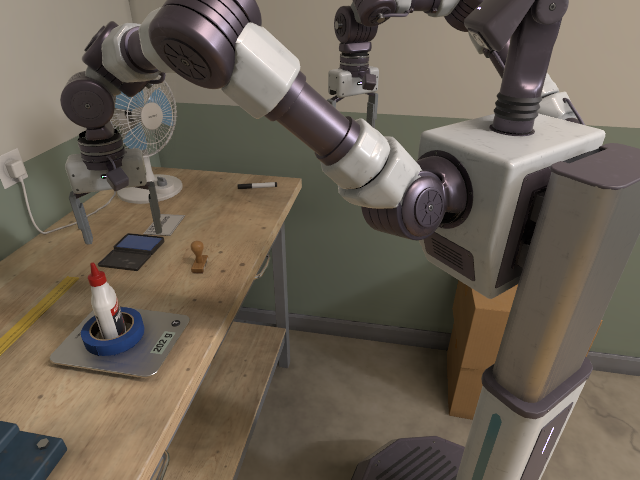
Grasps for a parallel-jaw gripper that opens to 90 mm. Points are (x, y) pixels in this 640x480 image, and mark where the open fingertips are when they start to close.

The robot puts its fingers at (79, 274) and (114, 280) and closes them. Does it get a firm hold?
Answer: Yes

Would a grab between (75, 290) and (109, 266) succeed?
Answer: Yes

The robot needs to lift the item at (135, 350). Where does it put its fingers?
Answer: [[84, 288], [109, 267]]

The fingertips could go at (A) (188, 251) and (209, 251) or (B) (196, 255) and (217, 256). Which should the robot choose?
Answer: A

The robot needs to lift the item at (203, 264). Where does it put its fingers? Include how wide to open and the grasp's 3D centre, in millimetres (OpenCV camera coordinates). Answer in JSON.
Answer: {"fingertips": [[188, 251], [209, 251]], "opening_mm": 52, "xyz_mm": [-301, 28, 1095]}

